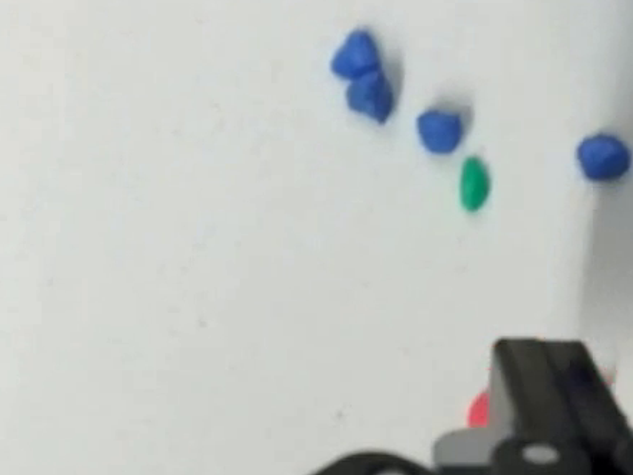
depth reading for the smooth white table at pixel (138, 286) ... 20.2 centimetres
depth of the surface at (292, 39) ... 18.8 centimetres
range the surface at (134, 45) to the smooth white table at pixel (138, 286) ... 4.5 centimetres
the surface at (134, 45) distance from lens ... 19.0 centimetres
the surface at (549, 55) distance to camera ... 18.7 centimetres
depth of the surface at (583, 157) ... 18.9 centimetres
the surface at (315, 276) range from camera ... 20.0 centimetres
